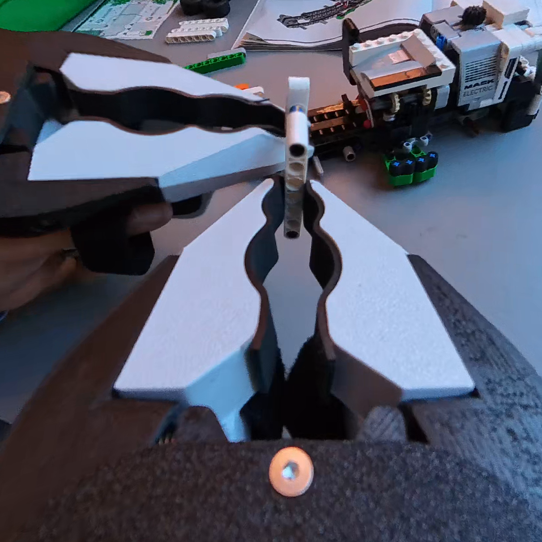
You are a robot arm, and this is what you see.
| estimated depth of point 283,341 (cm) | 20 |
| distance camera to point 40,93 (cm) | 14 |
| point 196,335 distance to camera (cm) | 8 |
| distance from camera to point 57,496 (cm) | 6 |
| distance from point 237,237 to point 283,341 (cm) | 11 |
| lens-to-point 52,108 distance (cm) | 15 |
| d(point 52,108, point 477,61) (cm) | 22 |
